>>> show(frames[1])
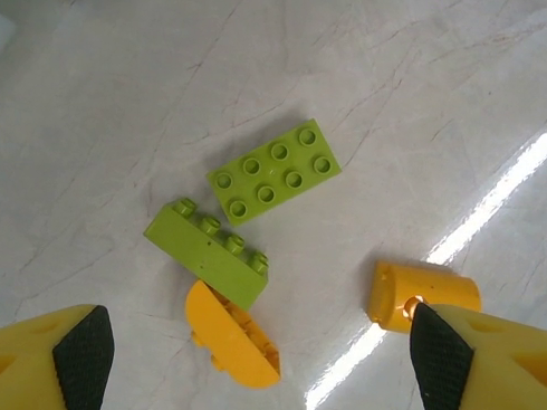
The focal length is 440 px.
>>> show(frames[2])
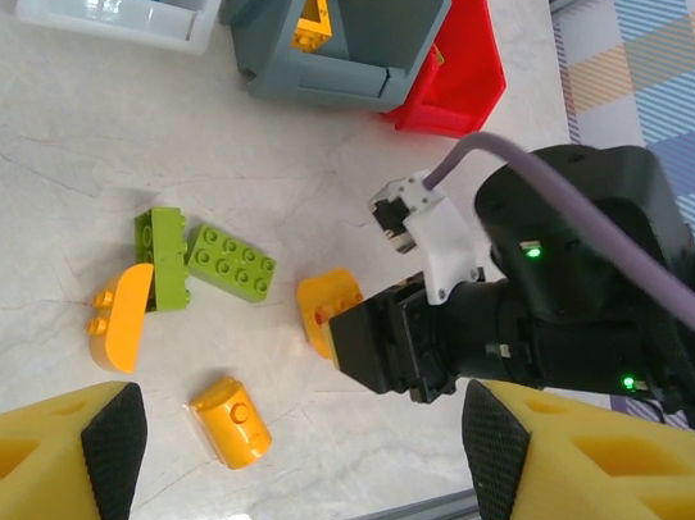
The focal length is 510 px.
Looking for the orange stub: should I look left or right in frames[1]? Right
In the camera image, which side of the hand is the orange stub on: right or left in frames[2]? Left
